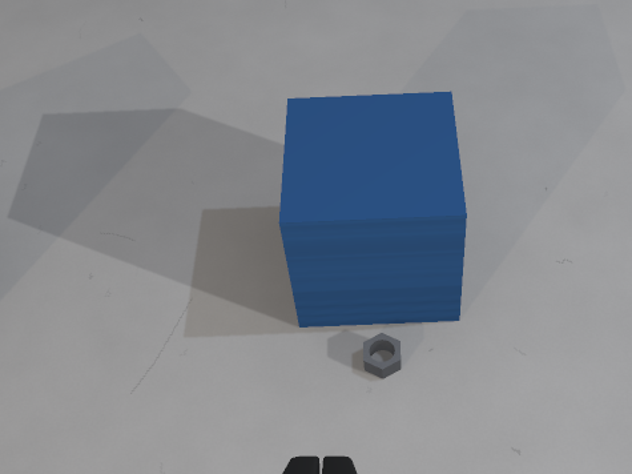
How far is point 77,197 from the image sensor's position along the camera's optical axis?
0.36 metres

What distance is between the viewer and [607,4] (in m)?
0.41

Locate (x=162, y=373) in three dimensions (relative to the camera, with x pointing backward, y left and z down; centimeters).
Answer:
(-29.9, 5.3, 4.8)

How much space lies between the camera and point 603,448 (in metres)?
0.26

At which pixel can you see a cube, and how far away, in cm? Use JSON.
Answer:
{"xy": [373, 209], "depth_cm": 26.1}

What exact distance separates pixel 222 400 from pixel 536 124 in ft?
0.59

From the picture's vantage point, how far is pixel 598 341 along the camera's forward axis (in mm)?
289

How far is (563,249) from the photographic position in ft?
1.04

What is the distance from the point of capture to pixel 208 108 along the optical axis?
0.39 metres

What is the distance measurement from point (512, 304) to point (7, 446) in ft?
0.59

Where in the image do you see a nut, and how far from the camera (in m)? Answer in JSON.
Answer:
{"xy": [377, 346], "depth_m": 0.293}

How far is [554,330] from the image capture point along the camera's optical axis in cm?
29.4

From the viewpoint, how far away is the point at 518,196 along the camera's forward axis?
1.102 feet

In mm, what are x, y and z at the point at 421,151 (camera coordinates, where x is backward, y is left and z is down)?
(-275, -35, -28)
